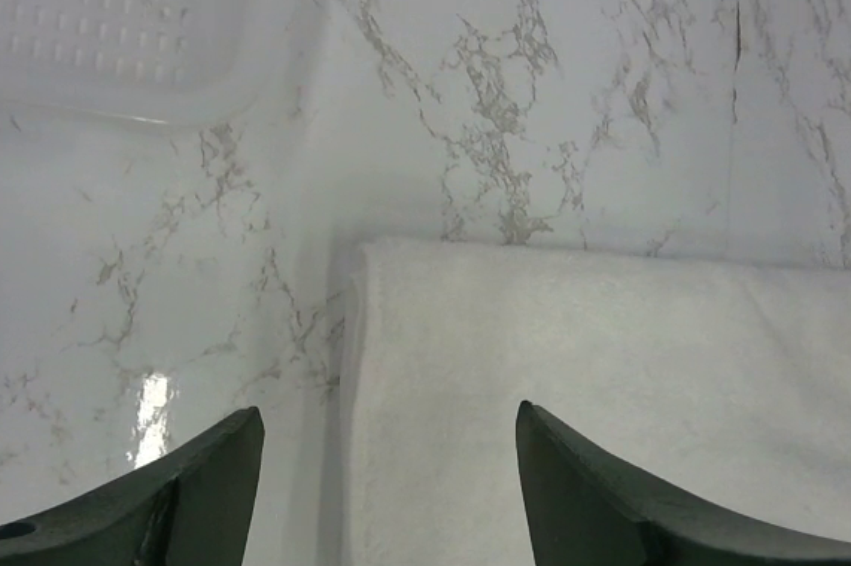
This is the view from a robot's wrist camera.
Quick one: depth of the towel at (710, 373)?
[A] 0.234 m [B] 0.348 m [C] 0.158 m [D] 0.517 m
B
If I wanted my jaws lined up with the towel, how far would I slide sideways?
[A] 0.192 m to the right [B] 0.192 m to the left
A
